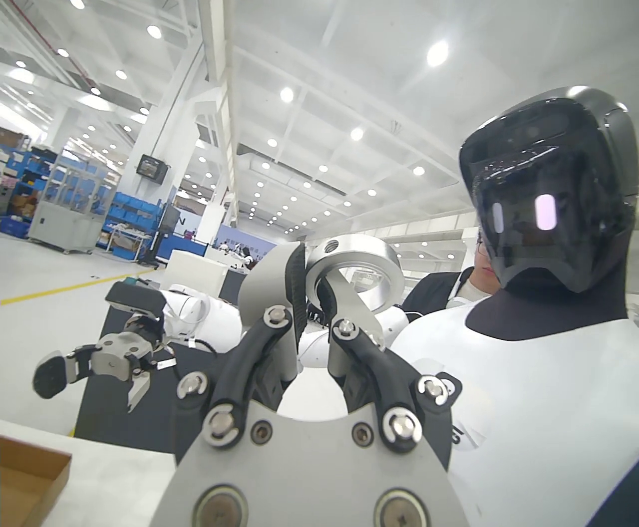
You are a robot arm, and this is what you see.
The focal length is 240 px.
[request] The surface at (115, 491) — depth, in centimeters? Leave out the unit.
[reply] 43.0
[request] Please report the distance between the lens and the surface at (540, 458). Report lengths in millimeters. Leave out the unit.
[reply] 153
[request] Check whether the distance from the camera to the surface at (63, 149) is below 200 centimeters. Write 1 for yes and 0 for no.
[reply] 0
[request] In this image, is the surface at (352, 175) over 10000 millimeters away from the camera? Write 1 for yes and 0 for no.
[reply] 0
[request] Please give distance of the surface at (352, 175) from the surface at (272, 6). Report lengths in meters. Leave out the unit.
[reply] 4.106
